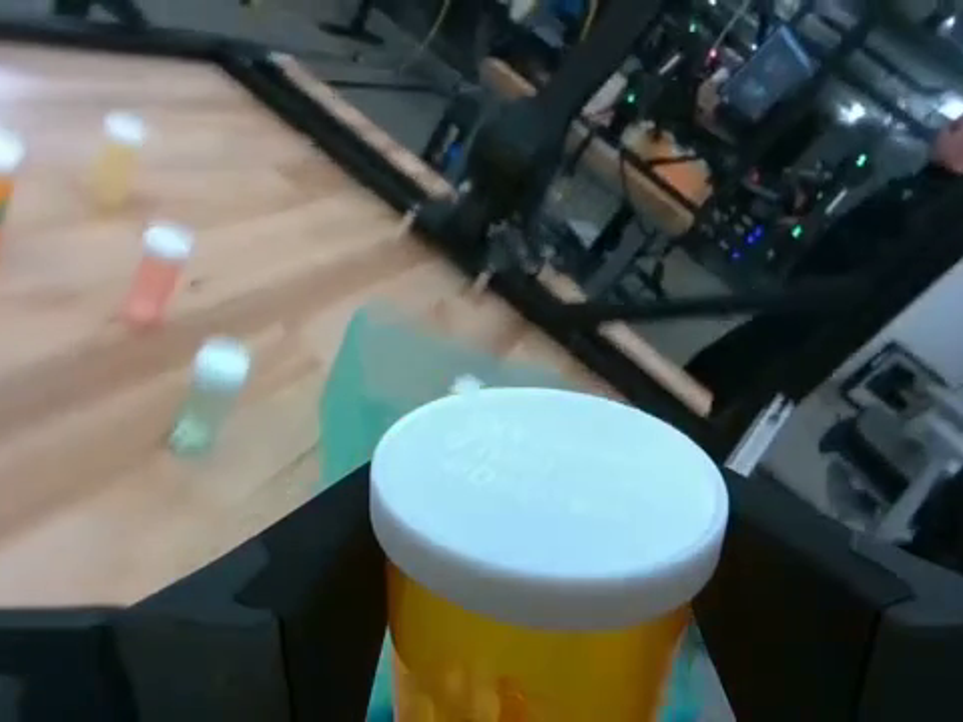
Question: Given that the round white cap at <550, 498> won't move, must the bottle at <167, 239> go left or right to reach it?
a. right
b. left
Answer: a

Question: Seen from the camera, does the round white cap at <550, 498> appear closer or farther than the bottle at <167, 239>?
a. farther
b. closer
Answer: b

Question: Is the round white cap at <550, 498> less than 18 millimetres wide?
a. Yes
b. No
Answer: b

Question: Tell me whether the round white cap at <550, 498> needs to go down or up in the image to reach the bottle at <167, 239>.
a. down
b. up
Answer: b

